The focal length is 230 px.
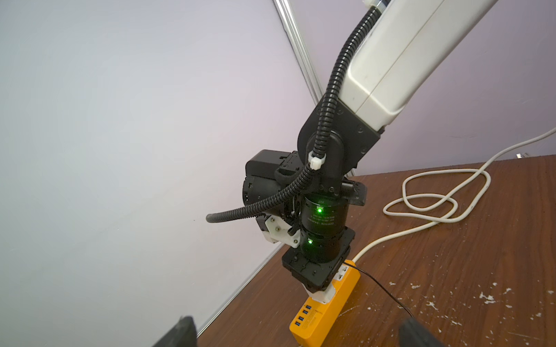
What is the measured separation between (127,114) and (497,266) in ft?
2.243

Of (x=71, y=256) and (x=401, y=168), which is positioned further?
(x=401, y=168)

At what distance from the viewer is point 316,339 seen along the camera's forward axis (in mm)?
336

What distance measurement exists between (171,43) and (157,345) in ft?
1.962

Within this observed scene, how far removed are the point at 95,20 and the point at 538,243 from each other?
0.813m

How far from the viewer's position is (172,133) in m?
0.539

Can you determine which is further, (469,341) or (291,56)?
(291,56)

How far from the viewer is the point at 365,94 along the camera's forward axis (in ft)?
0.603

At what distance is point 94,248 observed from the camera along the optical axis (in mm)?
449

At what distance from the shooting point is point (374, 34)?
0.175 meters

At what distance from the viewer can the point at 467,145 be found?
528 millimetres

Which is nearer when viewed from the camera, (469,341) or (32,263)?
(469,341)

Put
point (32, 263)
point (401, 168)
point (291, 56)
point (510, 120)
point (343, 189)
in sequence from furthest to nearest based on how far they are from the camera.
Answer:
point (291, 56) → point (401, 168) → point (510, 120) → point (32, 263) → point (343, 189)

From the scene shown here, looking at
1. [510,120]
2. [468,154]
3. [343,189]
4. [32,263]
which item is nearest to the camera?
[343,189]

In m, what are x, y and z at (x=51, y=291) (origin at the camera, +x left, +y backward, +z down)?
(0.386, -0.411, 0.190)

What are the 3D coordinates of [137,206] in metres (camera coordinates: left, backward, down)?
(0.285, -0.492, 0.067)

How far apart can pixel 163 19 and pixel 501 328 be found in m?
0.759

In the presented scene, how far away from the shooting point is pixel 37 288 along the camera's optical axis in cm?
40.3

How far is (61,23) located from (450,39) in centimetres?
58.6

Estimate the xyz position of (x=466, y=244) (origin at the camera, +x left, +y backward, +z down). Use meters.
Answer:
(-0.317, -0.357, 0.112)

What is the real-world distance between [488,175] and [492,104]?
0.142m

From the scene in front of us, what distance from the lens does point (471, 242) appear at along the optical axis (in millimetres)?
355

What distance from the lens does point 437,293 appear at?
314mm
